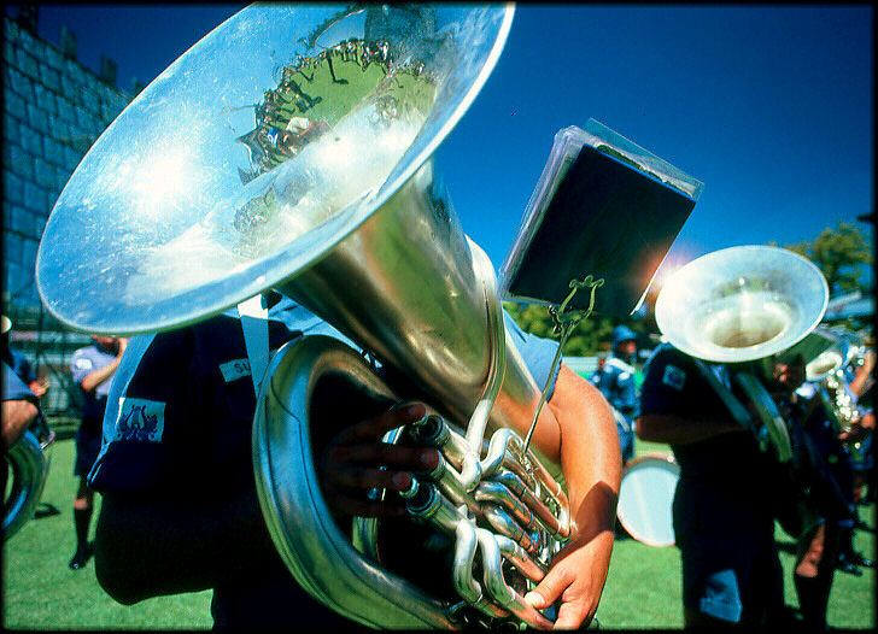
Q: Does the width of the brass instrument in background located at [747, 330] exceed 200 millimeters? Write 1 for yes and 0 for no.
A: 1
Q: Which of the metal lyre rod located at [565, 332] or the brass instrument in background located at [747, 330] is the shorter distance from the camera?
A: the metal lyre rod
